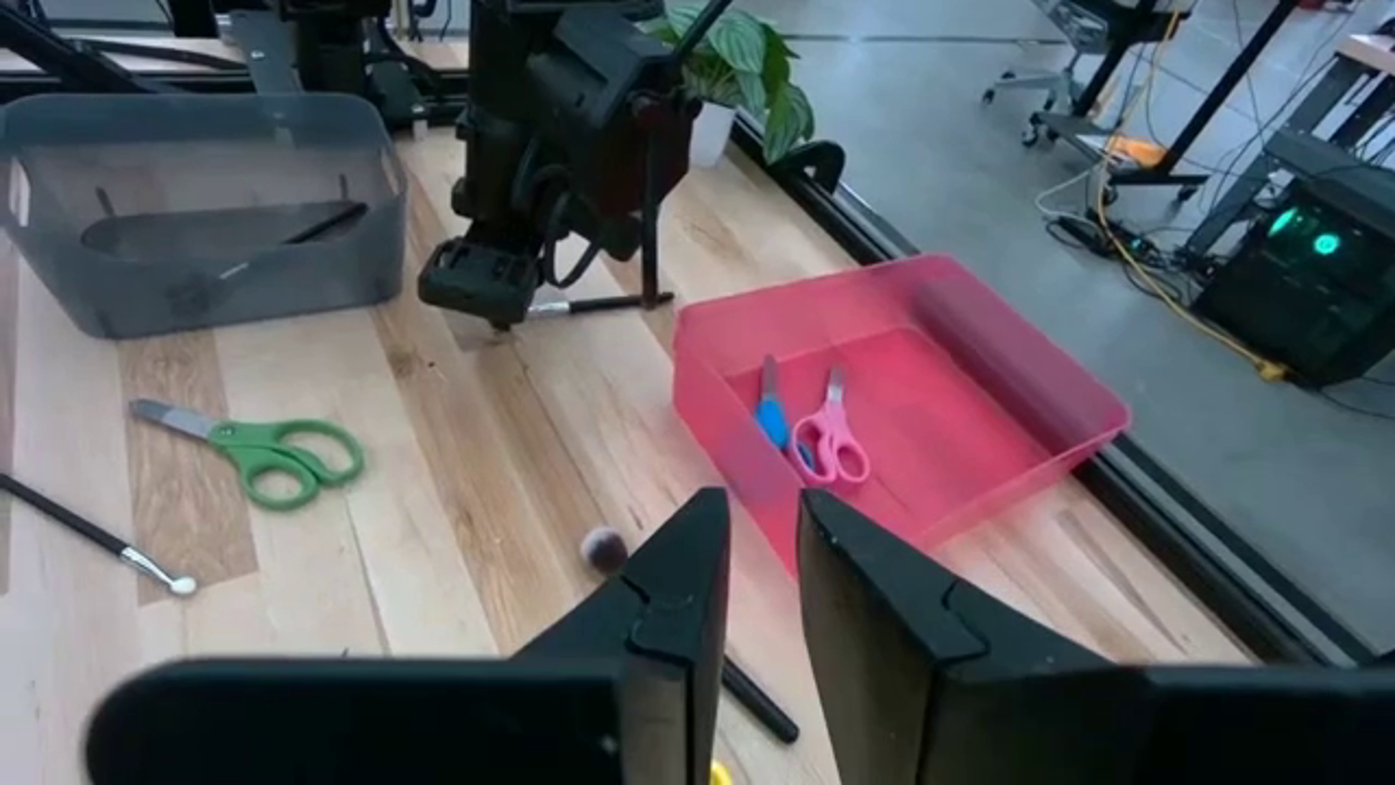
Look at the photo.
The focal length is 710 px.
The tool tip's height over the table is 249 millimeters.
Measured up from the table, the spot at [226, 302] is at 18 millimeters.
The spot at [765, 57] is 118 millimeters above the table.
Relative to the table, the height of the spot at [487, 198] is 112 millimeters.
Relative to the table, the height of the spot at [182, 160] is 34 millimeters.
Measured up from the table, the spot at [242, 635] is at 0 millimeters.
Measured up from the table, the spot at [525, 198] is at 121 millimeters.
